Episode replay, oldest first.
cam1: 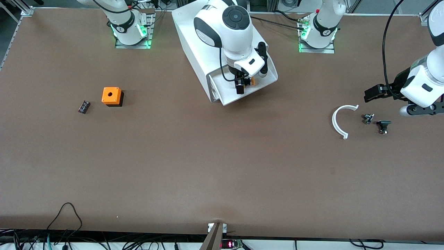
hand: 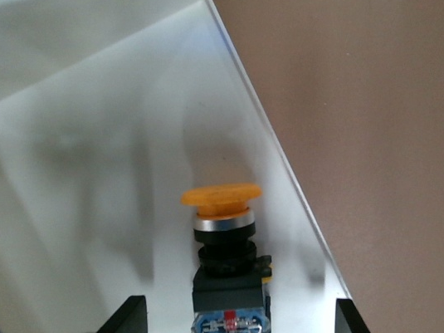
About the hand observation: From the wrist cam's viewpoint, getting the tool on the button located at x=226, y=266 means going up.
